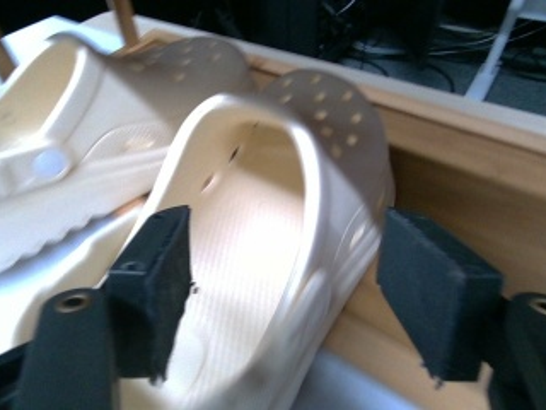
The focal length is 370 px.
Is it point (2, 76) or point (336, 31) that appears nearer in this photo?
point (2, 76)

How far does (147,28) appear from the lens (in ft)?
1.494

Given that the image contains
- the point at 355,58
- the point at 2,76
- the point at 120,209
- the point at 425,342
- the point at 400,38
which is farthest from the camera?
the point at 355,58

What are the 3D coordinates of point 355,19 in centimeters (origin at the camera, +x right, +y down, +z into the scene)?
(39.9, -90.1, 182.7)

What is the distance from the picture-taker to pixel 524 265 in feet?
0.711

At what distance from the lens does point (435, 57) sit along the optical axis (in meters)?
1.882

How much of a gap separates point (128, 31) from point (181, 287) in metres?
0.413

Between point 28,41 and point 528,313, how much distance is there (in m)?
0.580

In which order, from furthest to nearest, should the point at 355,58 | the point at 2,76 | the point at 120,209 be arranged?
the point at 355,58, the point at 2,76, the point at 120,209

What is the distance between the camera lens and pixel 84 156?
0.688 feet

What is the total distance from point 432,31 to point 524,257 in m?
1.496

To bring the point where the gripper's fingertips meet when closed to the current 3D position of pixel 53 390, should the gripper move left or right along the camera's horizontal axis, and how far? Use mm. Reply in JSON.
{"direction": "left", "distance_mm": 29}

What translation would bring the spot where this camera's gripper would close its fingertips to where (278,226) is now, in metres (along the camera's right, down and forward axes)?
(0.002, 0.006, 0.114)

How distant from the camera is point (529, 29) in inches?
68.31

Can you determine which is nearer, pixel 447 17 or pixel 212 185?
pixel 212 185

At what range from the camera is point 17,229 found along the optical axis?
0.684ft

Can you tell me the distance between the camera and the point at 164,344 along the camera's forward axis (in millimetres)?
77

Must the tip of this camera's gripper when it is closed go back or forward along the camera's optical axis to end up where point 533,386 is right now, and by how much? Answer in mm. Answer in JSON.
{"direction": "back", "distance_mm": 59}

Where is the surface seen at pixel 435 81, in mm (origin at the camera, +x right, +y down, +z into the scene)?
(744, -568, 1746)

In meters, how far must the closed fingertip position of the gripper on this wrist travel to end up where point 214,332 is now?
0.108

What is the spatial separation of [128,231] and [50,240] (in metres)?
0.050

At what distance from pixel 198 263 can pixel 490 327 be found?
0.167 m

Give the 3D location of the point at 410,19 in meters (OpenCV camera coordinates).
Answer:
(0.572, -0.776, 1.585)

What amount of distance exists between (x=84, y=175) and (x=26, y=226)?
4.6 cm

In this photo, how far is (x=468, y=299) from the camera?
70 mm

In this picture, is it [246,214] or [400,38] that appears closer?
[246,214]

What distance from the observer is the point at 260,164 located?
0.234 meters
